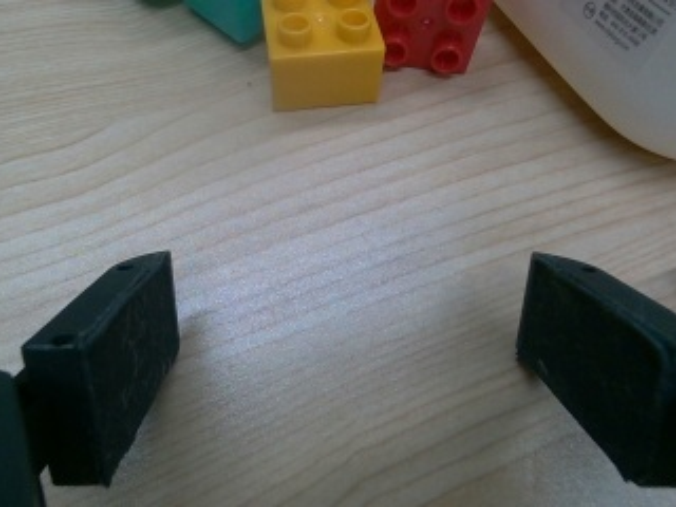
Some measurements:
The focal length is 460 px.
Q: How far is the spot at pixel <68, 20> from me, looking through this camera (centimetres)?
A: roughly 15.2 centimetres
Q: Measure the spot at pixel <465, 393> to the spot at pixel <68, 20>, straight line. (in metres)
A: roughly 0.172 metres
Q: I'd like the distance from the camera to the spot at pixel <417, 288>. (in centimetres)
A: roughly 11.1 centimetres
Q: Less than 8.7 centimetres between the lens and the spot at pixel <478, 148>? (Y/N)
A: N
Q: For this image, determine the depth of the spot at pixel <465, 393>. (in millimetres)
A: roughly 100 millimetres
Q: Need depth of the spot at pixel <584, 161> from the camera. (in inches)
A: roughly 5.3 inches
